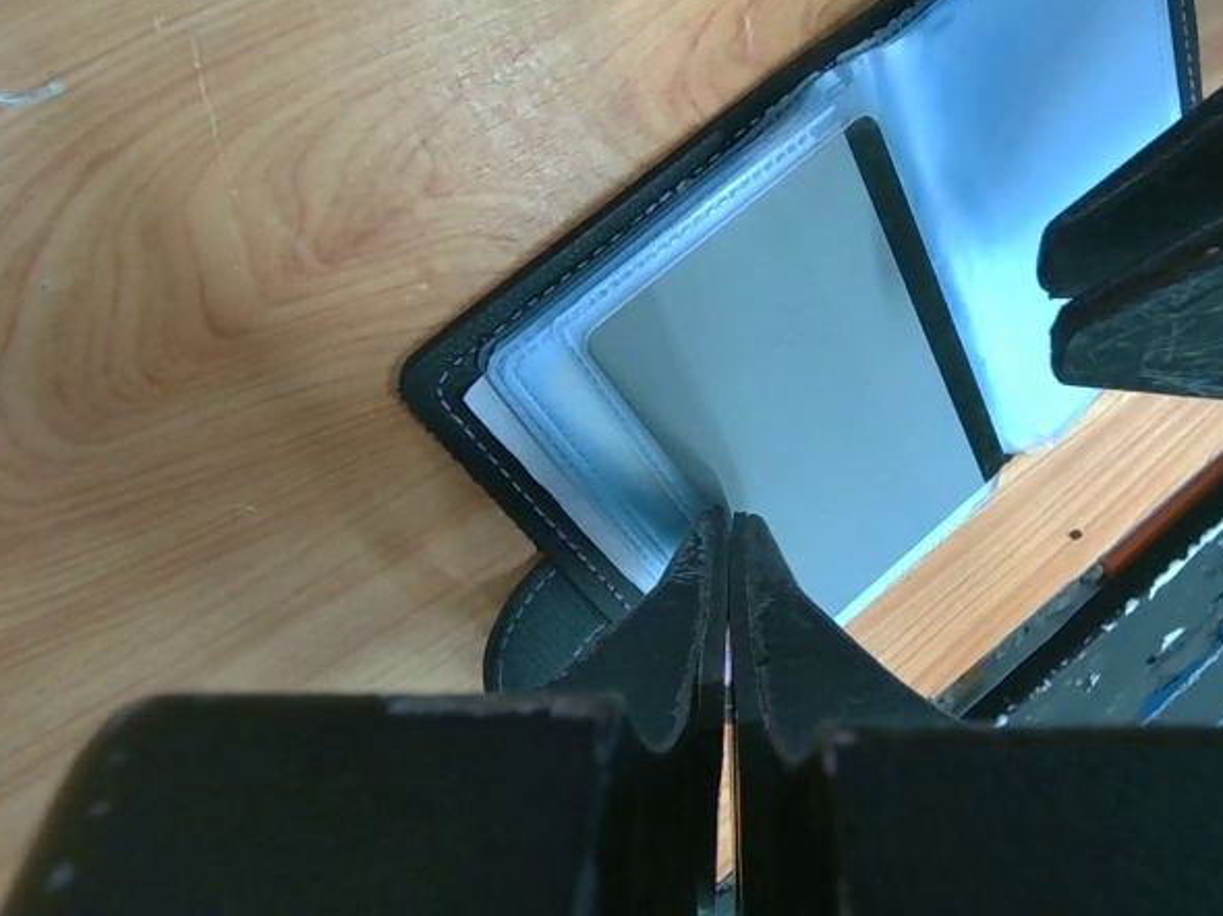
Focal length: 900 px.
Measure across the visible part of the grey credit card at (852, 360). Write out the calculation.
Actual size ≈ 5.5 cm
Opposite edges: (698, 485), (938, 291)
Apparent size = √((938 - 698)² + (485 - 291)²) = 309 px
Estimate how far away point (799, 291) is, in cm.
14.2
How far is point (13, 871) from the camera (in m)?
0.117
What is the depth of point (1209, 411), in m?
0.251
